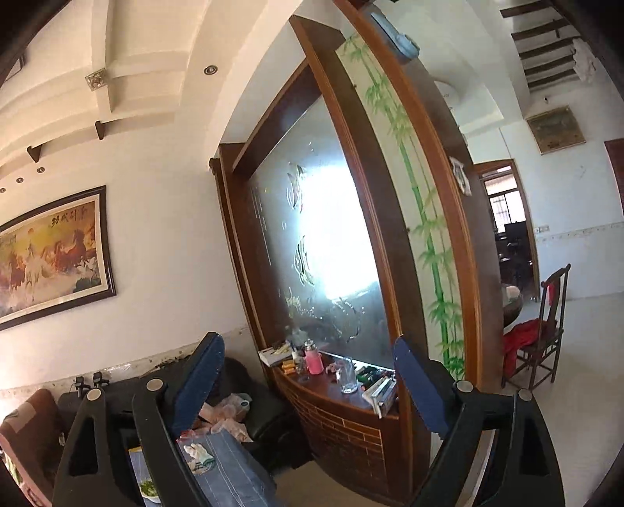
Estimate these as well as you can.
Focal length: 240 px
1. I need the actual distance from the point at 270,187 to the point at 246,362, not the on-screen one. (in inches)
61 in
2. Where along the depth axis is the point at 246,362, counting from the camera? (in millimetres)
2037 mm
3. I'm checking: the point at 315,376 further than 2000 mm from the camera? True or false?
False
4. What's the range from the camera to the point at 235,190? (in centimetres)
169 cm
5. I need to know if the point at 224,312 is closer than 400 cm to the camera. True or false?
True
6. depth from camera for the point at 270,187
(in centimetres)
138 cm
